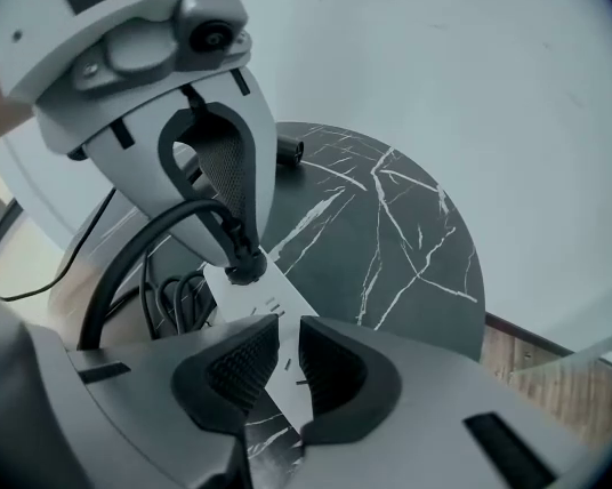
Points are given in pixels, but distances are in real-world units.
Q1. Work out how far point (196, 181) is from point (312, 88). Tell me briefly.
A1. Around 399 mm, point to point.

Q2. Work out how far point (296, 165) is from point (244, 134). Tell me briefly.
A2. Around 189 mm, point to point.

Q3. Work out how far point (141, 175) is from point (235, 117). Tell me briefly.
A3. Around 68 mm, point to point.

